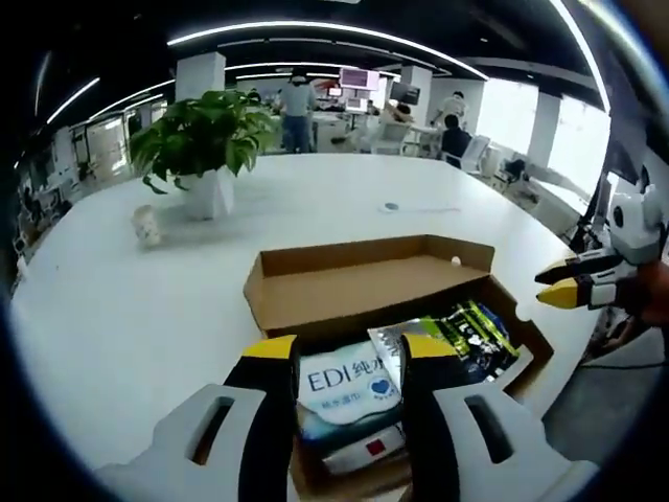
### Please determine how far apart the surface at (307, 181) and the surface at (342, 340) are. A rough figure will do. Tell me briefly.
Roughly 59 centimeters in a straight line.

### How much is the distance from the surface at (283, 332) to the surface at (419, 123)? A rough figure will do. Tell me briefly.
roughly 708 centimeters

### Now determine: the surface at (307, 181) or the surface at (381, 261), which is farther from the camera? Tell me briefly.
The surface at (307, 181) is the farther one.

